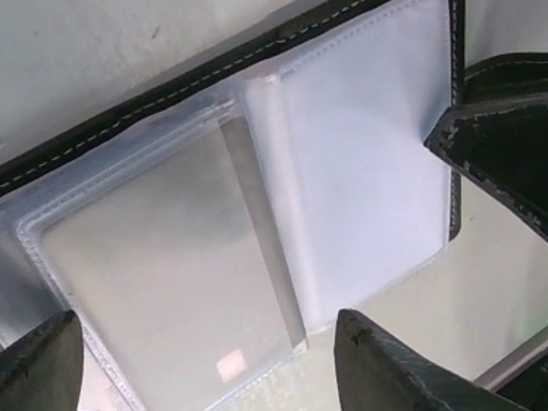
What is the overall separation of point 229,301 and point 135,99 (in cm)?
6.5

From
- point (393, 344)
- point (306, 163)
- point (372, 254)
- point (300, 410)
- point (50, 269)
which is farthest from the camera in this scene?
point (300, 410)

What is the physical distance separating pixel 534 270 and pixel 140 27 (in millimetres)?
228

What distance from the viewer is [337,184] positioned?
0.180 metres

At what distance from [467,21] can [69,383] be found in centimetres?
14.6

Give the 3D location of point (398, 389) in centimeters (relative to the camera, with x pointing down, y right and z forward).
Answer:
(2.8, 1.9, 9.7)

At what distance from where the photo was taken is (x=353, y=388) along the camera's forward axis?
12.6 centimetres

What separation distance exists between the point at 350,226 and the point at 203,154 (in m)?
0.061

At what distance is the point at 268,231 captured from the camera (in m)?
0.174

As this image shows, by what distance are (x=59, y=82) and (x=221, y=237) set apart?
0.058 metres

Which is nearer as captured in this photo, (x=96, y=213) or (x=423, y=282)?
(x=96, y=213)

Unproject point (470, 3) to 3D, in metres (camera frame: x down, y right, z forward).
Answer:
(-0.056, 0.054, 0.187)

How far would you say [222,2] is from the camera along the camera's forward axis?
0.462 feet

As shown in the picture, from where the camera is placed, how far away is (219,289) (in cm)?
17.2

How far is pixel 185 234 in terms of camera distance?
0.156 meters

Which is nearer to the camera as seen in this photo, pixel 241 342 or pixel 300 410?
pixel 241 342

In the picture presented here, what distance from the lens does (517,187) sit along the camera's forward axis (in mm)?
174

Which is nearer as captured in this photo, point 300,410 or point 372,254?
point 372,254

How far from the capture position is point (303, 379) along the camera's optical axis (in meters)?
0.234

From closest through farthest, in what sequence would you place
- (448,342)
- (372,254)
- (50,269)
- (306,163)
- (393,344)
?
(393,344) < (50,269) < (306,163) < (372,254) < (448,342)

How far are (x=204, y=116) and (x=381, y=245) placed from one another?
8.4 centimetres

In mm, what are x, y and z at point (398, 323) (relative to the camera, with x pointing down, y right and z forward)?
(47, 48, 252)

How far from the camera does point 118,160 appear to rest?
5.48 inches
